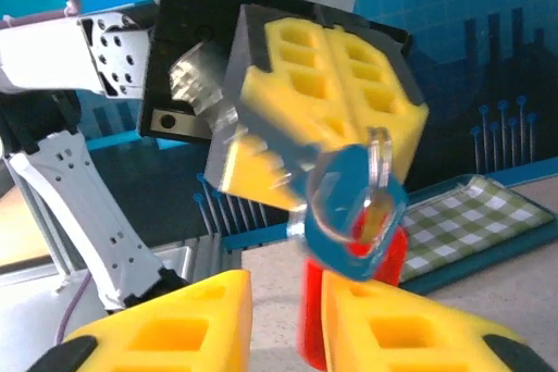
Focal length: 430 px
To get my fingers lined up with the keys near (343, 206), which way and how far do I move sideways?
right 1.1 centimeters
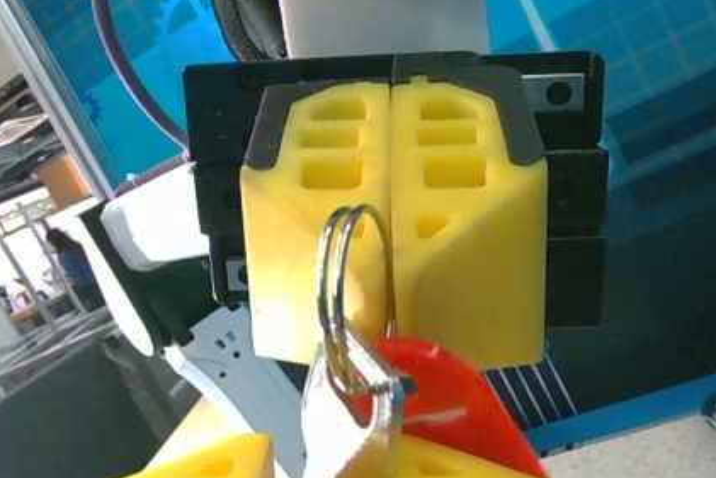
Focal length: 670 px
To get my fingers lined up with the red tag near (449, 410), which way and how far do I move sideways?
right 1.7 centimeters
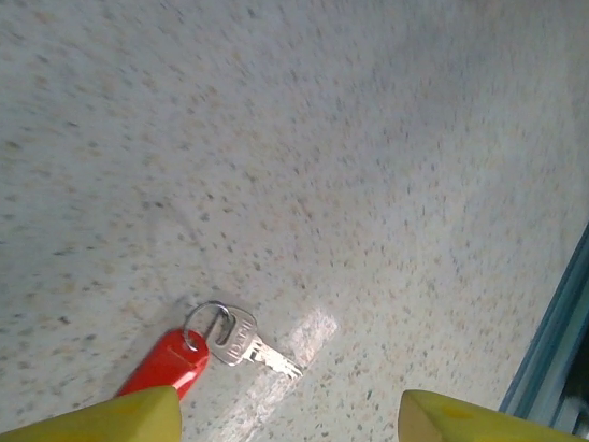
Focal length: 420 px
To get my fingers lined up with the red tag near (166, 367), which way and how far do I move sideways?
left 5.0 centimeters
